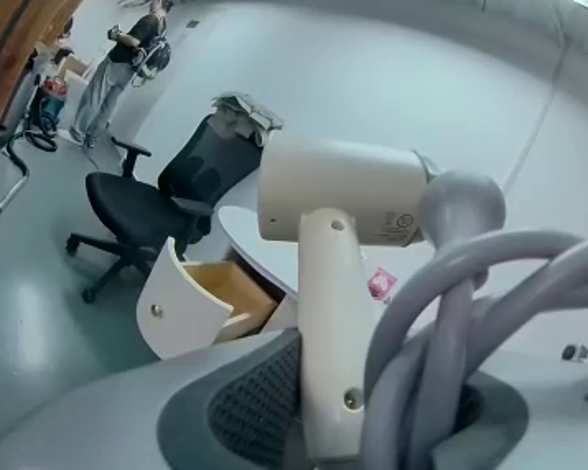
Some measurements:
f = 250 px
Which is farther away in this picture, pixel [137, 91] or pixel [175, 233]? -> Pixel [137, 91] sits farther back.
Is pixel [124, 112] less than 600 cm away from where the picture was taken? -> yes
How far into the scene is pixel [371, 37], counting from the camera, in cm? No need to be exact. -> Its depth is about 124 cm.
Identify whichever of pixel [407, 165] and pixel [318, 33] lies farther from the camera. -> It would be pixel [318, 33].
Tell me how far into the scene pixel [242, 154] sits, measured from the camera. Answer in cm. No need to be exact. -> It's 128 cm away.
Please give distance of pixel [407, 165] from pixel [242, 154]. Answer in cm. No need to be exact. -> That's roughly 126 cm.
